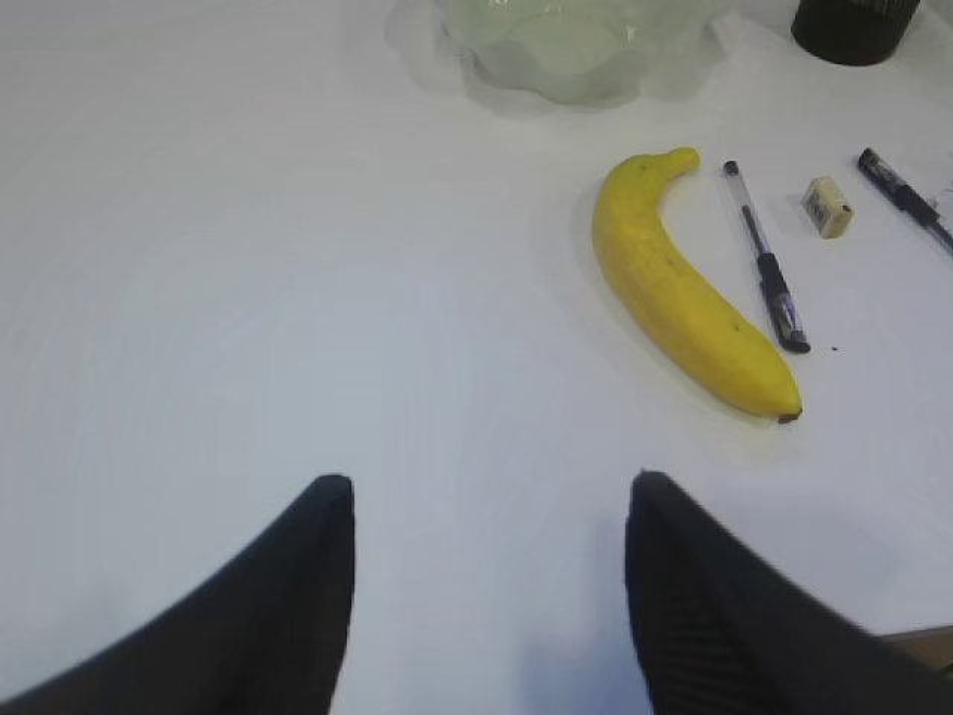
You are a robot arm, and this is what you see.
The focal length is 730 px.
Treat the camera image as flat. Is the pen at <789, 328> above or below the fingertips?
In the camera image, the pen at <789, 328> is above the fingertips.

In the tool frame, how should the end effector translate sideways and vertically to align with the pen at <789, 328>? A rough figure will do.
Shift 17cm right and 7cm down.

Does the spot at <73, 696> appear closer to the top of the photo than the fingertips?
No.

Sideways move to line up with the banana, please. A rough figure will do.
Maybe 10cm right.

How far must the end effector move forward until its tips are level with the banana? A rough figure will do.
Still 25cm.

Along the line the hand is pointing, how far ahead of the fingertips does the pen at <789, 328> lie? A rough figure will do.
Approximately 28cm.

